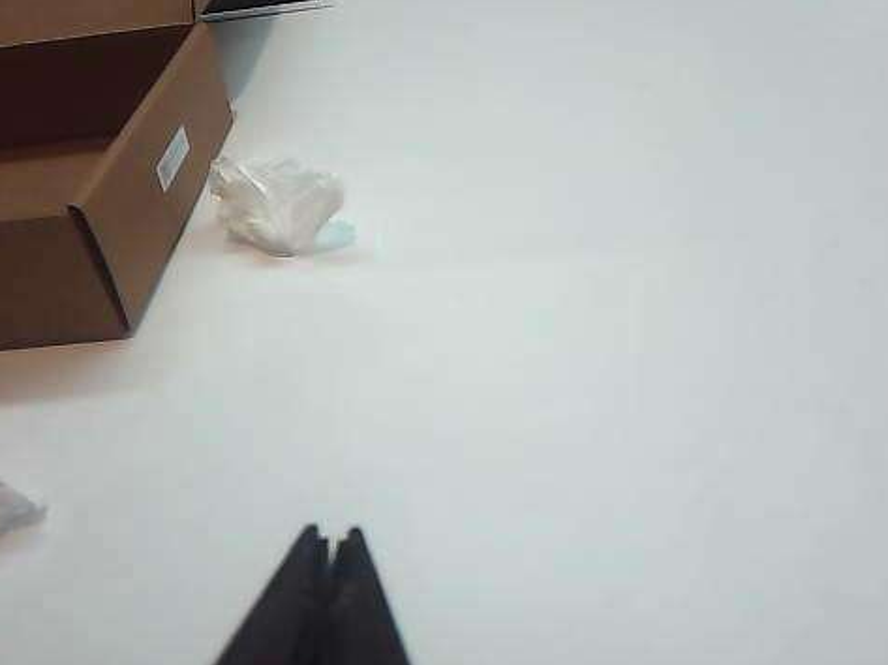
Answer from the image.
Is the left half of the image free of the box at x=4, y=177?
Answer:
no
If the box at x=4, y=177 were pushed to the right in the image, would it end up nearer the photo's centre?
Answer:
yes
